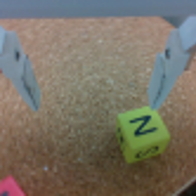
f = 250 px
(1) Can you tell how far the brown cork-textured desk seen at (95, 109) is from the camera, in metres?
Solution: 0.259 m
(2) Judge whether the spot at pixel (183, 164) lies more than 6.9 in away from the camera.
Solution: yes
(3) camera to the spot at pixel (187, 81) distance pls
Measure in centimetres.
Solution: 28.2 cm
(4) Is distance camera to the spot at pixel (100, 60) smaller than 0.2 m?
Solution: no
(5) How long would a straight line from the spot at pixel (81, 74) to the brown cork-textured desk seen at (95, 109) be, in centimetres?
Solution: 5.2 cm
